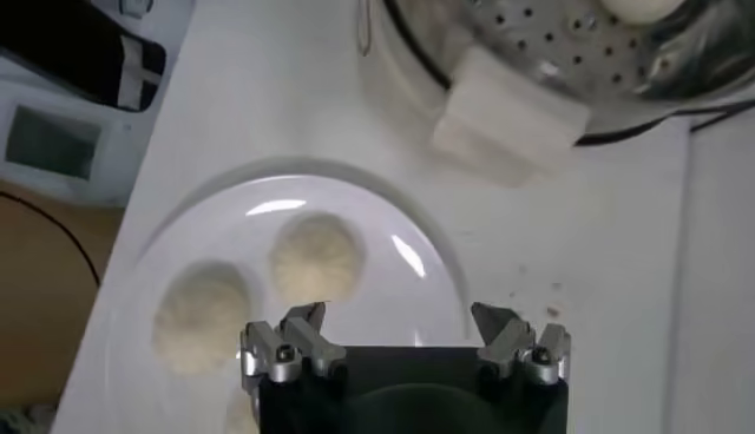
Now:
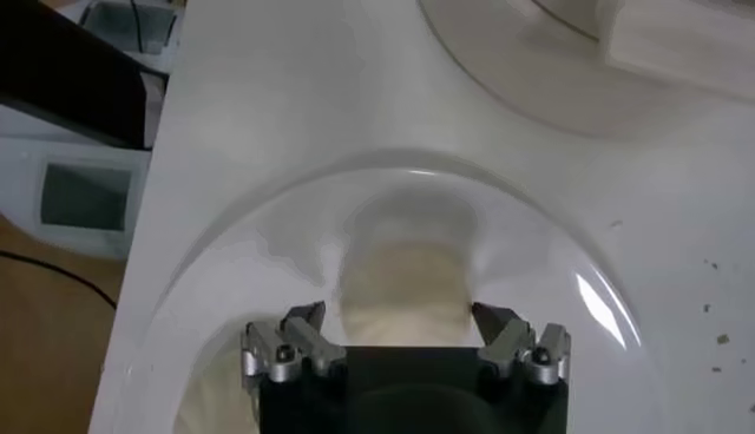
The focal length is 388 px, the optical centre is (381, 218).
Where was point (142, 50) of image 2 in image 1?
[122, 10]
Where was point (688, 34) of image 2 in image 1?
[473, 141]
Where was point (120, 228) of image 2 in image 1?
[84, 176]
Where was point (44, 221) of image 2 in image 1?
[8, 158]
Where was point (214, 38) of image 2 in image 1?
[207, 60]
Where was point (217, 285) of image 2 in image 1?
[190, 239]
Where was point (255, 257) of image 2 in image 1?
[219, 223]
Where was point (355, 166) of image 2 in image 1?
[297, 170]
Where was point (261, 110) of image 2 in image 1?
[235, 119]
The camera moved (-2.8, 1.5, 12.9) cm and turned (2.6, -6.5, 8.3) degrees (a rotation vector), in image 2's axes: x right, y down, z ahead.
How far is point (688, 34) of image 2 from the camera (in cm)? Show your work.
Same point in image 1: (473, 141)
Lens distortion: small
Without the rotation = (473, 141) rotated by (-2.6, 6.5, -8.3) degrees = (508, 141)
Disparity in x = 508 - 688 = -180 px
Pixels from centre = 508 - 381 = 127 px
Depth = (focal length · move right - pixels from centre · move ahead) / disparity = (388 · (-2.8) - 127 · 12.9) / (-180) = (-1086.4 - 1638.3) / (-180) = -2724.7 / (-180) = 15.1 cm
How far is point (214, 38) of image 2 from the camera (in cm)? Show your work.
Same point in image 1: (207, 60)
Lens distortion: small
Without the rotation = (207, 60) rotated by (-2.6, 6.5, -8.3) degrees = (241, 109)
Disparity in y = 109 - 38 = 71 px
Pixels from centre = 109 - 218 = -109 px
Depth = (focal length · move down - pixels from centre · move ahead) / disparity = (388 · 1.5 - (-109) · 12.9) / 71 = (582 - (-1406.1)) / 71 = 1988.1 / 71 = 28.0 cm
